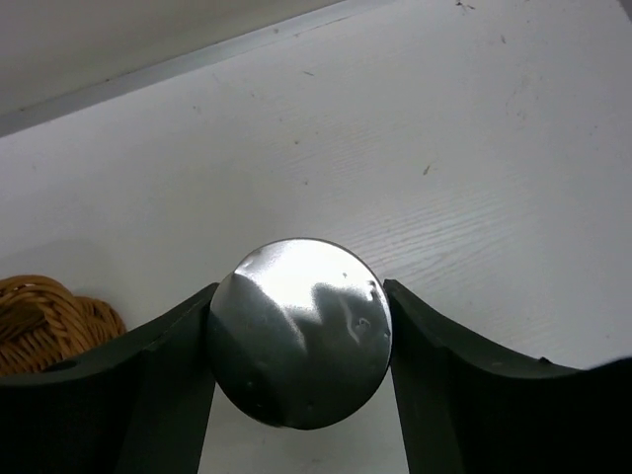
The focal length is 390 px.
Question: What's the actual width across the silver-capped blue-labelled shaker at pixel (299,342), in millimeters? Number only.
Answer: 54

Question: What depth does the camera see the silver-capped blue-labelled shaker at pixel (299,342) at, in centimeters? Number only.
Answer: 10.8

